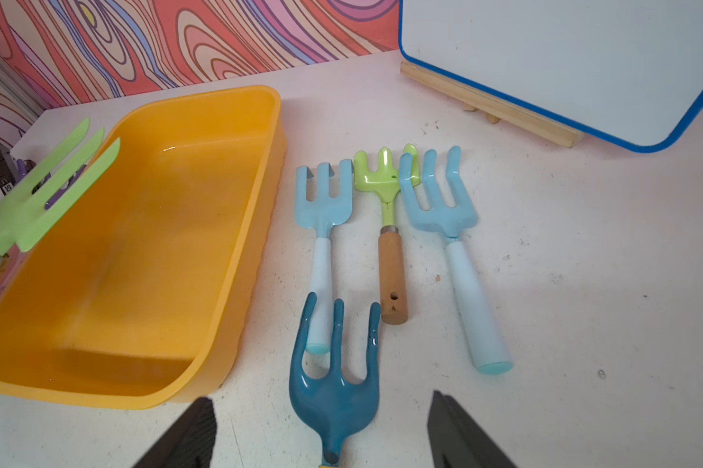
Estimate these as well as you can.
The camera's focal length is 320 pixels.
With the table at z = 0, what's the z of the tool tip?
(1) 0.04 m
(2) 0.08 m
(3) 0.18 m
3
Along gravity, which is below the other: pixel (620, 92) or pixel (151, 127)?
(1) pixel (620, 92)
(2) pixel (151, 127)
2
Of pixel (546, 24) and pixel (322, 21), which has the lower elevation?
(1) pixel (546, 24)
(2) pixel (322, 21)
2
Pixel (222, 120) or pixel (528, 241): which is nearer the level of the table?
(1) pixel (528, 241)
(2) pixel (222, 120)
1
